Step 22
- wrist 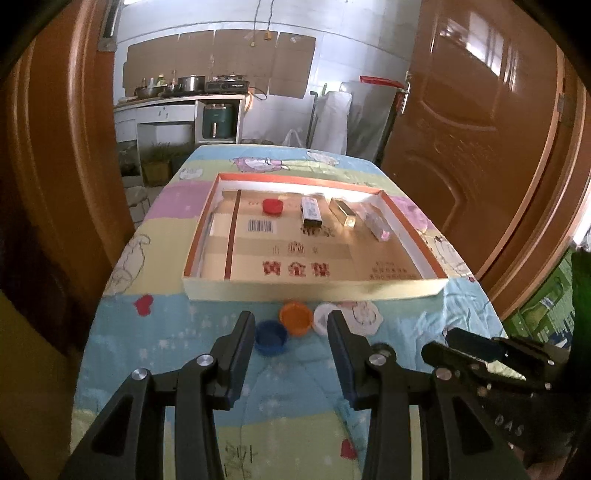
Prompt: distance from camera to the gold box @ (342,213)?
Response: 32.6 cm

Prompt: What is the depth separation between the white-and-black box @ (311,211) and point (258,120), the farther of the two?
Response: 143.2 cm

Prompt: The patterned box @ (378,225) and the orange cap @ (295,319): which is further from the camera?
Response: the patterned box

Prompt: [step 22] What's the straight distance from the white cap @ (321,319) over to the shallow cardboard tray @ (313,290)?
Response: 2.7 cm

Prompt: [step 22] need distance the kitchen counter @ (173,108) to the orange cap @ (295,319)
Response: 170.4 cm

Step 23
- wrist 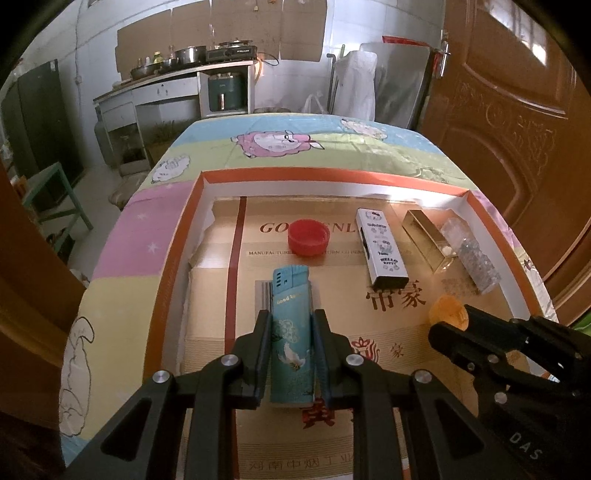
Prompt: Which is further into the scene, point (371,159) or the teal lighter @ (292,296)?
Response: point (371,159)

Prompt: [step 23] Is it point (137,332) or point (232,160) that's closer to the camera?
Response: point (137,332)

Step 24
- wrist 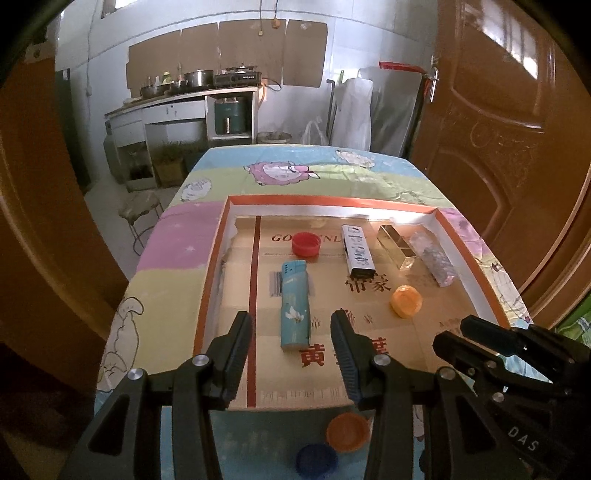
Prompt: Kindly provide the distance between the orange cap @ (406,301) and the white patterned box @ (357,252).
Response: 7.2 cm

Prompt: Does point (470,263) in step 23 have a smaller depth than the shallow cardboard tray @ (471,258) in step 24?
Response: yep

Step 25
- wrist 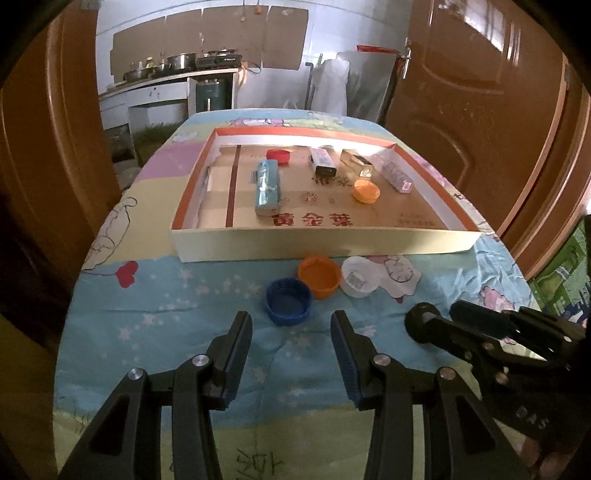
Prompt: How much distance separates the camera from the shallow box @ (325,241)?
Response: 16.1 cm

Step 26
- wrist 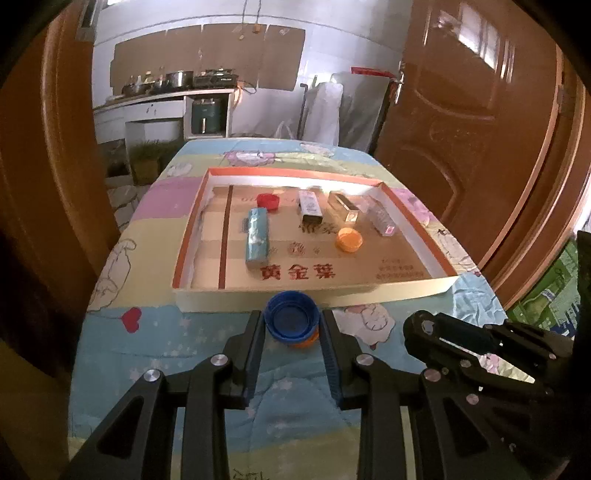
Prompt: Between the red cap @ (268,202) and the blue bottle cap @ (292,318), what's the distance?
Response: 19.6 cm

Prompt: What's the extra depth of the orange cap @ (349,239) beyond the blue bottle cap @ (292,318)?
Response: 13.4 cm

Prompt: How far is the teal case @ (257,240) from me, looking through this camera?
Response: 22.9 cm

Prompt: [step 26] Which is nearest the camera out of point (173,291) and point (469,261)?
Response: point (173,291)

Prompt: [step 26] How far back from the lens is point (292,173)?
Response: 33.7 cm

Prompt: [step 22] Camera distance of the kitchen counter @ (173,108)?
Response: 117.0 cm

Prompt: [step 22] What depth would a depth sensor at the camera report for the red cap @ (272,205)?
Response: 31.3 cm

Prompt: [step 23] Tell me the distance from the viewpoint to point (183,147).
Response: 29.6 cm

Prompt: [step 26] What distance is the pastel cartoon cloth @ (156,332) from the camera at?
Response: 15.4 cm

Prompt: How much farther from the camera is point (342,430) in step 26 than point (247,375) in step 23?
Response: 5.3 cm

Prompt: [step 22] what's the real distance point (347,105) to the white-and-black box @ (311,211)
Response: 128.8 cm

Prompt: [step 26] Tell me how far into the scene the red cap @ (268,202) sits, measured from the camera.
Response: 28.5 cm

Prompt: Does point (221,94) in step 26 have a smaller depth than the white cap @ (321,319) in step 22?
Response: nope

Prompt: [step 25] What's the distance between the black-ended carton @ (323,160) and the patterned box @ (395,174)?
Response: 9.9 cm

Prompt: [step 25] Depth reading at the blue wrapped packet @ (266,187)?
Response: 20.5 cm

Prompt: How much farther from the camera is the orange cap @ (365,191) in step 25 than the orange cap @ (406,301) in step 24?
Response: 3.8 cm

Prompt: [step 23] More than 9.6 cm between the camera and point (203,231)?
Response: yep

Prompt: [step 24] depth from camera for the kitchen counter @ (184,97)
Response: 107.5 cm

